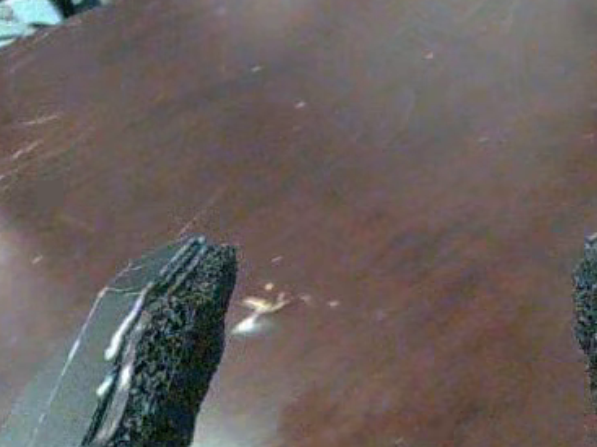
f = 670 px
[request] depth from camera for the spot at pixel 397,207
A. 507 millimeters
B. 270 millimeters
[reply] B
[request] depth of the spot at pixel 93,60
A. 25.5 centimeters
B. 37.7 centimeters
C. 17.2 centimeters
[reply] B
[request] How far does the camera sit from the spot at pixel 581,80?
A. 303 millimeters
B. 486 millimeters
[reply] A
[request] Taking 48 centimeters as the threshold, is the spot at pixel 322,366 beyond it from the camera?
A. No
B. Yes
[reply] A
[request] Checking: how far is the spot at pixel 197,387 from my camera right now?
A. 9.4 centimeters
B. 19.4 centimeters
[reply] A
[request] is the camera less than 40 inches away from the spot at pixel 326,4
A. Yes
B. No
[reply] A
